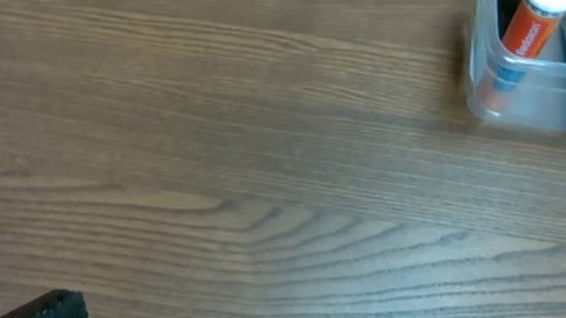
1. Give the 3D distance separating the spot at pixel <338, 4> and the spot at pixel <185, 108>. Report lengths in mm. Tell me briefly.
~169 millimetres
2. How far are the spot at pixel <243, 83> and the spot at pixel <64, 204> from each other? Report lengths in mm. Tell me briefly.
Approximately 165 millimetres.
3. whats closer to the camera the spot at pixel <64, 204> or the spot at pixel <338, 4>
Answer in a sentence.
The spot at pixel <64, 204> is the nearer one.
